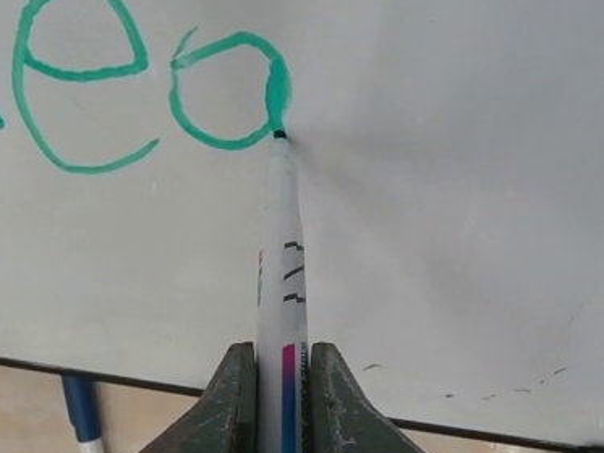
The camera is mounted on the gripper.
As far as I can tell, the thin-rimmed glossy whiteboard seen at x=595, y=110 is sixteen centimetres from the camera.
Relative to the camera, the surface at x=256, y=71 sits at a depth of seventeen centimetres.
With the surface at x=162, y=117 set to zero depth, the surface at x=470, y=369 sits at five centimetres.
The distance between the lens and the slim marker seen at x=279, y=238 is sixteen centimetres.
